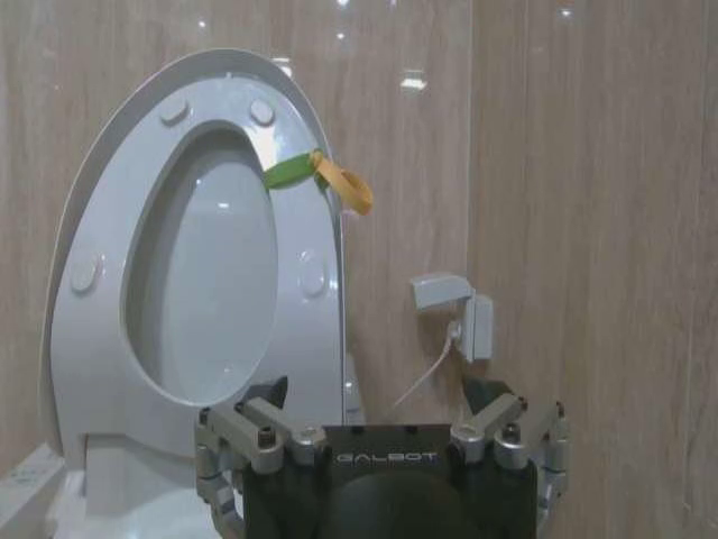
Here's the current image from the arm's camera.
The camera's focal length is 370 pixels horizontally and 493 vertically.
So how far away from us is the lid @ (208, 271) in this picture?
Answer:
54.8 cm
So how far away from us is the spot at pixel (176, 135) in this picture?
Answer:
53.3 cm
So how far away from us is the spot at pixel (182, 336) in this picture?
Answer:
52.9 cm
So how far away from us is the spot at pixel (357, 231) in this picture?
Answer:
85.4 cm
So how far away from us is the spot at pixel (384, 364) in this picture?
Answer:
84.8 cm
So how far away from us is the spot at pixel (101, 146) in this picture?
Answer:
52.3 cm
